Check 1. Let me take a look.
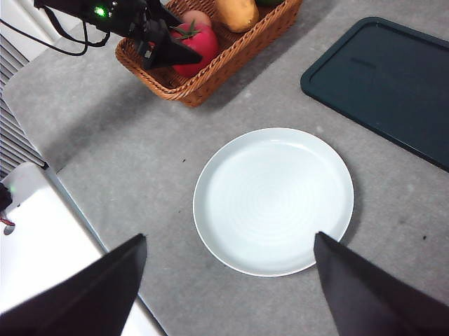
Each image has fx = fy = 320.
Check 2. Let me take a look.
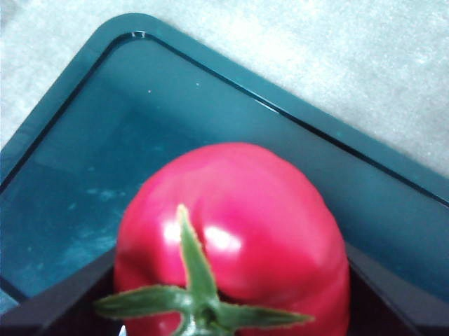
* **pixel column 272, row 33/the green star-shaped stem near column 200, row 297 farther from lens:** pixel column 272, row 33
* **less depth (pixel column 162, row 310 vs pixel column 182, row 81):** pixel column 162, row 310
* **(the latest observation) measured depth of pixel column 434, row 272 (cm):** 13.7
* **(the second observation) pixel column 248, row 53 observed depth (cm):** 16.7
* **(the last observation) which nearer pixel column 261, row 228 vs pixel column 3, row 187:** pixel column 261, row 228
